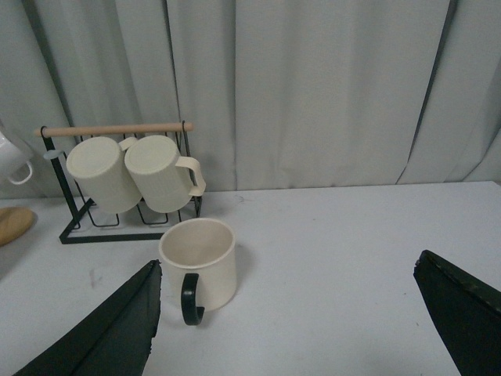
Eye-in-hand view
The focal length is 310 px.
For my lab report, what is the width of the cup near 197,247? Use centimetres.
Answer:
around 8.3 cm
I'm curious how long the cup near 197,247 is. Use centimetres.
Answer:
around 12.1 cm
